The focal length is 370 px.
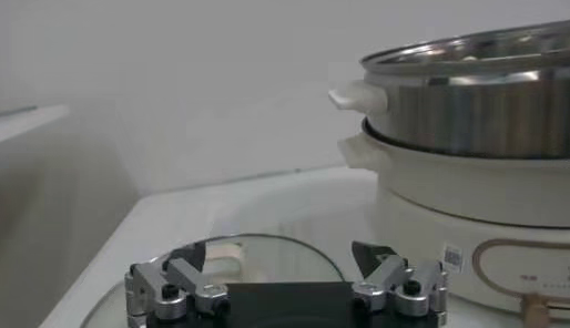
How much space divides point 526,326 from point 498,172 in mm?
124

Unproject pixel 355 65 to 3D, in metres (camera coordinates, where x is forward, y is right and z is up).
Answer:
(0.669, 0.126, 0.178)

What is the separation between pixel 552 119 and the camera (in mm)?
252

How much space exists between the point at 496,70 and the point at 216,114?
1.671 feet

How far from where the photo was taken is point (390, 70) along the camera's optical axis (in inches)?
12.48

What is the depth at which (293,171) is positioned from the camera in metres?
0.727

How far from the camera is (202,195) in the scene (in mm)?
678

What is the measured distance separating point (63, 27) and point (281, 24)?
38.7 cm

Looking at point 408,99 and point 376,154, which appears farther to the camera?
point 376,154

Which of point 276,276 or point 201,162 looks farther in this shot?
point 201,162

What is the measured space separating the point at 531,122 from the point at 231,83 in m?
0.504

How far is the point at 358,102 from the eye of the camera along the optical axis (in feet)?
1.124

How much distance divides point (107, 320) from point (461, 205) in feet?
1.218

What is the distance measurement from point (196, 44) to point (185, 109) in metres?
0.119

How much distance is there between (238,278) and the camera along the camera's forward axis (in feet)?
1.183

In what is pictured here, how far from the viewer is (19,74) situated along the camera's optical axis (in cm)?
63.8

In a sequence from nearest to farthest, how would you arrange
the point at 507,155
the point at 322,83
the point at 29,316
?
the point at 507,155
the point at 322,83
the point at 29,316

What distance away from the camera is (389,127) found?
0.343 metres

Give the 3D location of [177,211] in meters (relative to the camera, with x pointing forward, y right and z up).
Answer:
(0.628, -0.189, -0.082)

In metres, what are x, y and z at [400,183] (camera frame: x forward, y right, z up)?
(0.348, 0.107, -0.018)

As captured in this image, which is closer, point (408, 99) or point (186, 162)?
point (408, 99)

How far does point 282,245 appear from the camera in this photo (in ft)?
1.560

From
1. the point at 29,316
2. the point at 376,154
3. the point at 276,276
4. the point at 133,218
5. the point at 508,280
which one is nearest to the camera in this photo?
the point at 508,280
